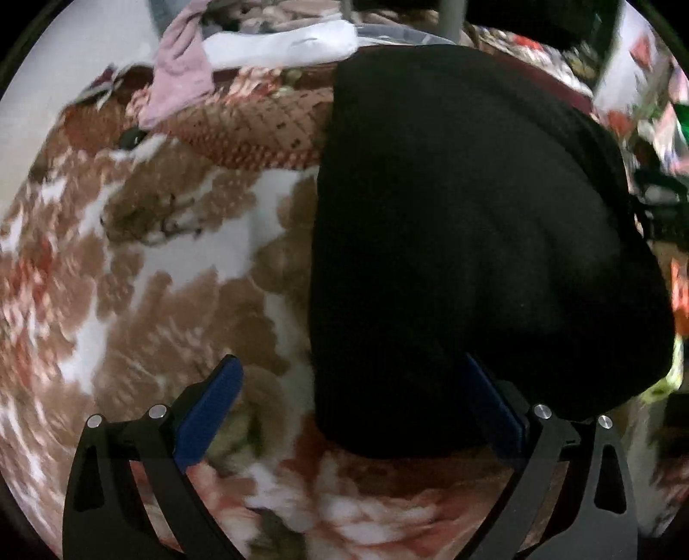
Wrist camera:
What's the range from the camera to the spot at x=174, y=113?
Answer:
Somewhere near 34.8cm.
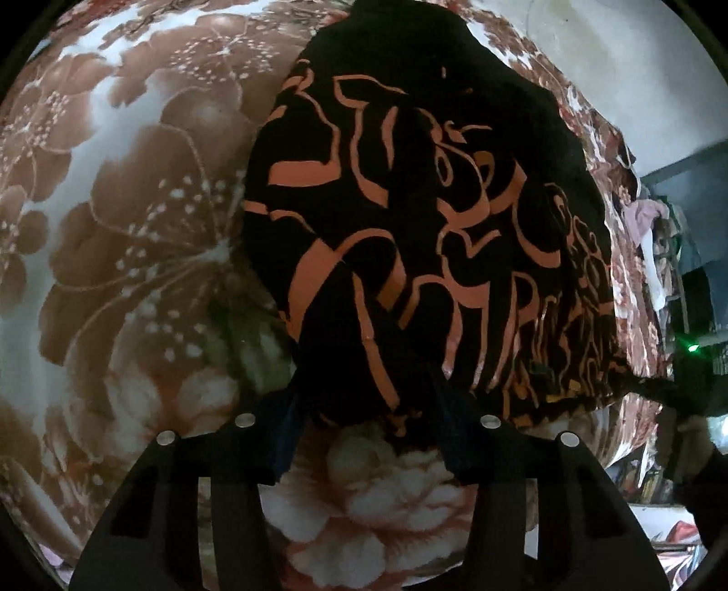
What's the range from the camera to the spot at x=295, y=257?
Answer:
Somewhere near 10.8cm.
